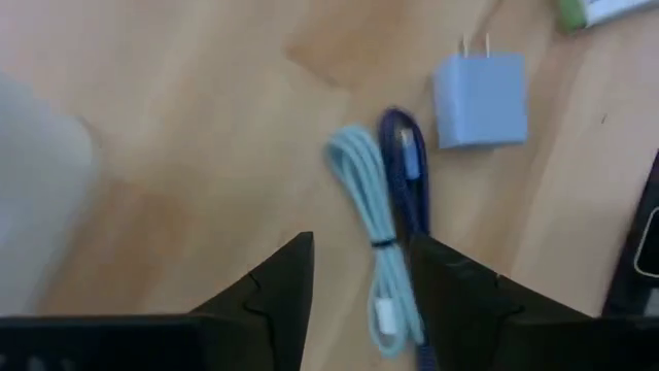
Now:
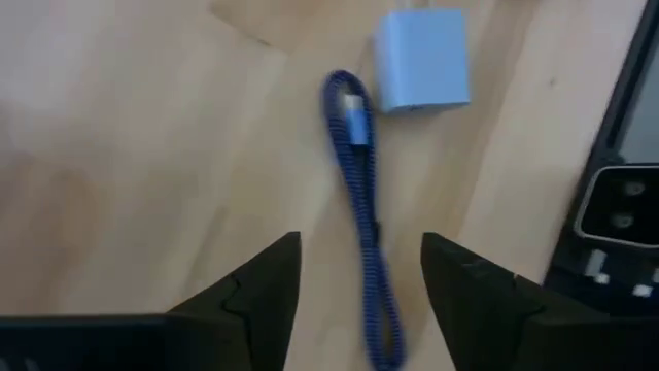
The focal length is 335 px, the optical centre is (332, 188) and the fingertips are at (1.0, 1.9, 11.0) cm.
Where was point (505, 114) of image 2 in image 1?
[557, 151]
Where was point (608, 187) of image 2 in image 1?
out of view
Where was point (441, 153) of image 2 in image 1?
[494, 186]
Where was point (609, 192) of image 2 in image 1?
out of view
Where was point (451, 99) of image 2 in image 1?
[507, 137]
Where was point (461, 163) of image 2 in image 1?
[515, 196]
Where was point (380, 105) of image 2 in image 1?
[438, 140]
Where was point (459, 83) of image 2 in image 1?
[514, 122]
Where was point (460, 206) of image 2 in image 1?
[513, 238]
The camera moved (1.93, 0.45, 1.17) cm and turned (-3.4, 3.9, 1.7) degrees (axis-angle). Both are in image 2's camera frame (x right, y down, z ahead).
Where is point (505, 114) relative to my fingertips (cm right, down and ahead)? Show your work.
In image 1: (557, 151)
Lens distortion: small, but there's too little parallax to triangulate reliably
Estimated depth ≈ 19.3 cm
Right of the camera = (x - centre x) · depth / focal length = (505 - 332) · 19.3 / 335 = 10.0 cm
Down from the camera = (y - centre y) · depth / focal length = (114 - 188) · 19.3 / 335 = -4.3 cm
Offset = (right, down, depth) - fingertips = (10.0, -4.3, 19.3) - (1.0, 1.9, 11.0) = (9.0, -6.2, 8.3) cm
Is that point where the fingertips would close? no
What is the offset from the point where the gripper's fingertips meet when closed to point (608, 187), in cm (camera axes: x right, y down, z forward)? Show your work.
In image 1: out of view, so can't triangulate
Estimated depth ≈ 18.0 cm
Right of the camera ≈ 15.1 cm
Down from the camera ≈ -0.1 cm
Offset = (right, down, depth) - fingertips = (15.1, -0.1, 18.0) - (1.0, 1.9, 11.0) = (14.1, -2.0, 7.0) cm
Is that point where the fingertips would close? no
